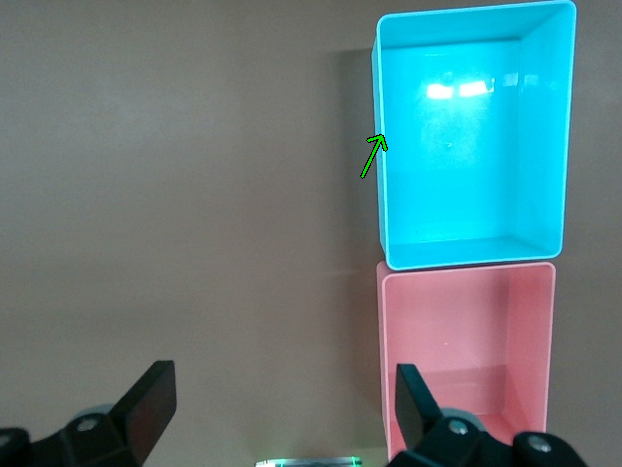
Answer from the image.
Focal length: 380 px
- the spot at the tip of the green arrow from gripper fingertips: 0.378 meters
